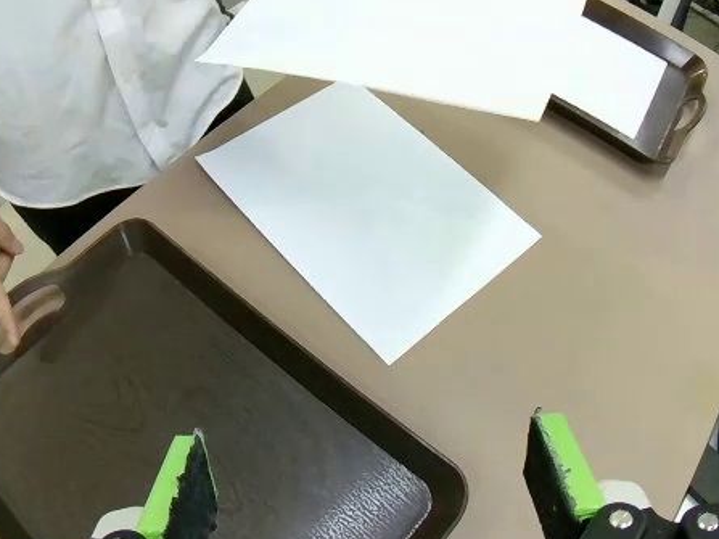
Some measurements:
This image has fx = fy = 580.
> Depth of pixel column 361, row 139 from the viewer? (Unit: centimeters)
about 61.7 centimeters
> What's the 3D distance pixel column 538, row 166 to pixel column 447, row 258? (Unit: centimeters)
about 16.9 centimeters
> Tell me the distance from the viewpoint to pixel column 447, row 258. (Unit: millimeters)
about 547 millimeters
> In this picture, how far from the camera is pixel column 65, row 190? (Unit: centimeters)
about 62.3 centimeters
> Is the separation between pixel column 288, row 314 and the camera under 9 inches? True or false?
false
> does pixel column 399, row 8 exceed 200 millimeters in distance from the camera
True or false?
true
